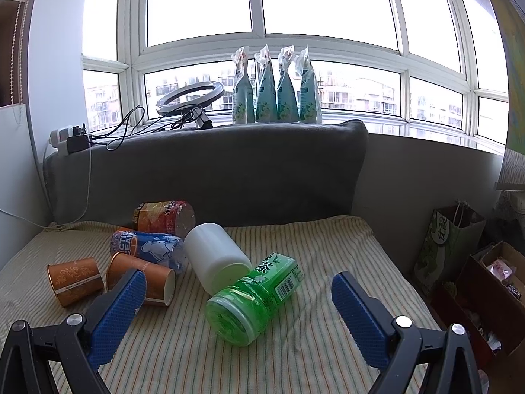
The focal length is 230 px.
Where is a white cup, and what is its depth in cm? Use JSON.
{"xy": [220, 263], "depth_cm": 26.4}
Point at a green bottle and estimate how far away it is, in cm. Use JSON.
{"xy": [240, 312], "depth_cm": 19.8}
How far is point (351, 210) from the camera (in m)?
0.483
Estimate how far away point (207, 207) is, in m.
0.480
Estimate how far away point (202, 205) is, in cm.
47.9
